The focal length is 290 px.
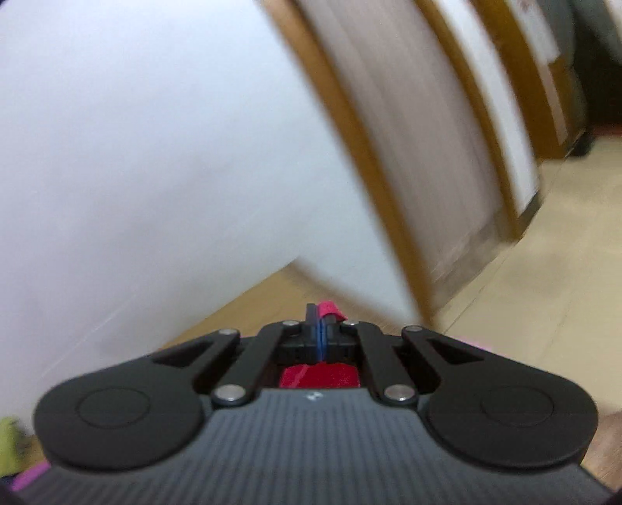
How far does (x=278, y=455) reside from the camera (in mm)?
44

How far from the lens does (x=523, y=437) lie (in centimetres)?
3.7

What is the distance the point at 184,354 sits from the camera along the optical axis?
0.262ft

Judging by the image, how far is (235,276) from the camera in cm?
74.2

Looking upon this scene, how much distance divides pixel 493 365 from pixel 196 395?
0.249 ft

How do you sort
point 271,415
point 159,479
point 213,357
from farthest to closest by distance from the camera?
point 213,357
point 271,415
point 159,479

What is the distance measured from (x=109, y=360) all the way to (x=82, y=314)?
14.8cm

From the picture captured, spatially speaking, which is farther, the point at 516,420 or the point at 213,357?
the point at 213,357

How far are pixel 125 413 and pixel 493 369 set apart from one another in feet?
0.29

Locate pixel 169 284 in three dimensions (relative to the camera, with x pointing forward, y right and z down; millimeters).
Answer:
(668, -332, 60)

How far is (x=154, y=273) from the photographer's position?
2.116 ft

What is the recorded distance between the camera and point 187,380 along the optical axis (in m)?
0.06

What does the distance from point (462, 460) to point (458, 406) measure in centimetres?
1.5

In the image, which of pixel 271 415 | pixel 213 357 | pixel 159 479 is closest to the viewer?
pixel 159 479

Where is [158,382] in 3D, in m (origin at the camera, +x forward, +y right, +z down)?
(0.061, -0.035, 0.030)

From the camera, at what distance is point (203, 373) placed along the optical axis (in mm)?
70

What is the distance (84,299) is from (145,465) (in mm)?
737

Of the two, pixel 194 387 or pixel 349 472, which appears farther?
pixel 194 387

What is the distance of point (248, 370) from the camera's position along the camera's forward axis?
2.80 inches

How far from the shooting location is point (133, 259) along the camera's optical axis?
2.010 ft

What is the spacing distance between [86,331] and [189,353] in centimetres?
73.9

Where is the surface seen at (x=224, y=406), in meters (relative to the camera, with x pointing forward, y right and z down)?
(0.057, -0.017, 0.032)

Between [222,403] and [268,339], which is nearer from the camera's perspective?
[222,403]
